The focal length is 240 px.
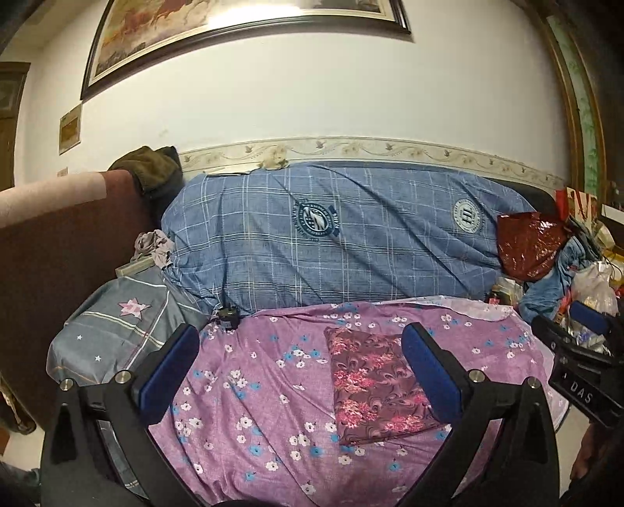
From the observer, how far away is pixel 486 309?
23.11 inches

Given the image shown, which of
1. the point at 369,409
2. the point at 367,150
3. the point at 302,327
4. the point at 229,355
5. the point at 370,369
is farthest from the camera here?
the point at 367,150

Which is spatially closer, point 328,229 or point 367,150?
point 328,229

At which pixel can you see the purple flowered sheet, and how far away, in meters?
(265, 374), 0.470 meters

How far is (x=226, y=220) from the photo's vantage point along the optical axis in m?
0.738

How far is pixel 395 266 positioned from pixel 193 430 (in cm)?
68.1

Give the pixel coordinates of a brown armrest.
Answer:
(59, 250)

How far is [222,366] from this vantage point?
0.502 m

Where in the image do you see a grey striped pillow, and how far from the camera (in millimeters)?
(117, 332), 435 millimeters

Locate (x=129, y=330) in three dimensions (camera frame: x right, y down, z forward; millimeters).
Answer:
(-416, 181, 460)

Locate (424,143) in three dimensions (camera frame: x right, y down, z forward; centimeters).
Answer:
(55.0, -49.6, 87.3)

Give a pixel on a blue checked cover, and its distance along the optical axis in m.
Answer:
(335, 238), 0.713 m

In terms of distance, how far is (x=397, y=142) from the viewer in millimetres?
882

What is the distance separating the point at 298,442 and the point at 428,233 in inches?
26.33

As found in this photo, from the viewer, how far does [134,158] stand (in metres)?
0.733

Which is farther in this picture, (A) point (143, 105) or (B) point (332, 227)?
(A) point (143, 105)

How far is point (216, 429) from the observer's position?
336mm

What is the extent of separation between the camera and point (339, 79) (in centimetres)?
80.5

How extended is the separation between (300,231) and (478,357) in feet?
2.036

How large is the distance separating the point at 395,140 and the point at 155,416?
1085mm

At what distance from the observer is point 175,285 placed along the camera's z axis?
2.283 feet
